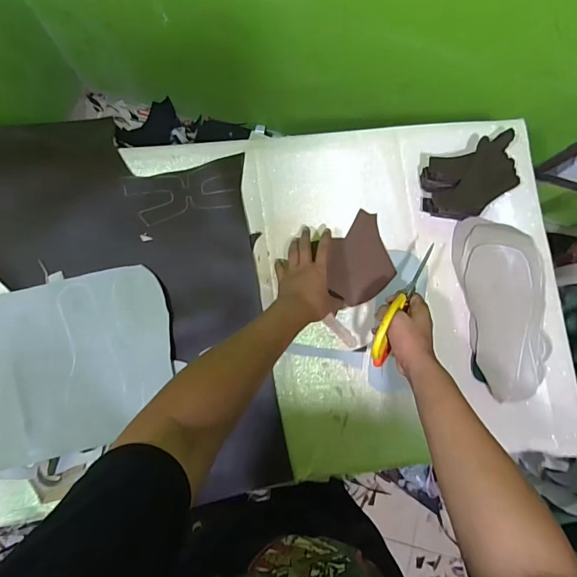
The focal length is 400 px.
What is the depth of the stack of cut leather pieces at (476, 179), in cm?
70.0
